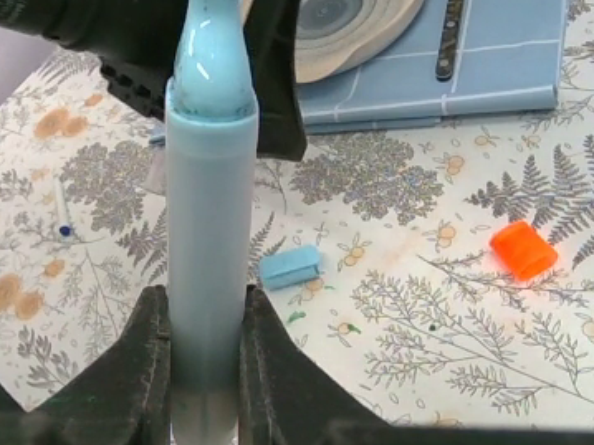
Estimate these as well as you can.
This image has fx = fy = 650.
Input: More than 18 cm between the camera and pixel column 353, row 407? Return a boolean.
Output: false
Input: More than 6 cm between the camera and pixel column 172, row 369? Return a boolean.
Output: true
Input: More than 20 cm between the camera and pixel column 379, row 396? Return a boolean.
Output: true
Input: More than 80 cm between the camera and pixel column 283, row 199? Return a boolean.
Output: false
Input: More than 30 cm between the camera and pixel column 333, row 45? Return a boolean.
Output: true
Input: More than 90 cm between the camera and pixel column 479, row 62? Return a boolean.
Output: false
